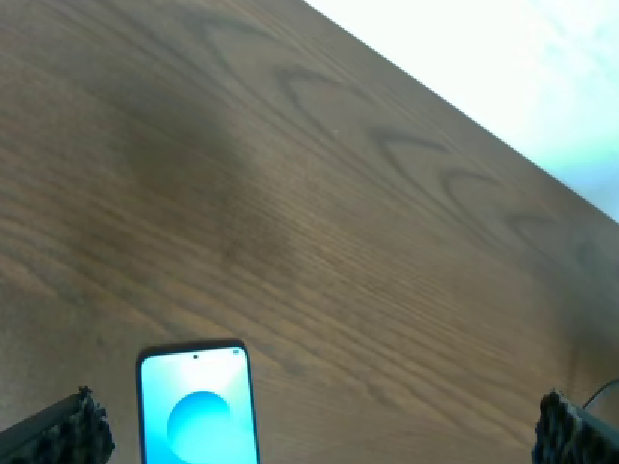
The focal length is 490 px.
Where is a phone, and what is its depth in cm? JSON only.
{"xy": [195, 385], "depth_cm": 32.0}
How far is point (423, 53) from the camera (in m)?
0.506
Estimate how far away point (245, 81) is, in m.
0.416
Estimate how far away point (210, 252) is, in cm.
35.8
